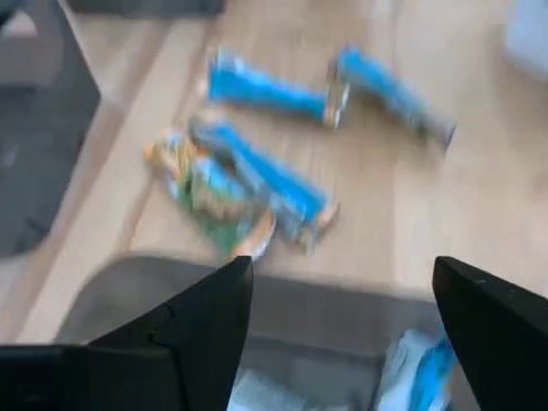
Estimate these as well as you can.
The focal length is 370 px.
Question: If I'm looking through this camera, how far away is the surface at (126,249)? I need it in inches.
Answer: ~10.5 inches

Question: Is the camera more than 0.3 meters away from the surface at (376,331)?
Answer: no

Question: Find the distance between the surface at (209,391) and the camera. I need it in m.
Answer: ~0.073 meters

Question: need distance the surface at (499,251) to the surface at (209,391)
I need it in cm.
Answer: ~23.5 centimeters

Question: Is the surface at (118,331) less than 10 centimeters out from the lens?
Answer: yes

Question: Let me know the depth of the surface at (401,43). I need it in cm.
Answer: ~35.9 centimeters

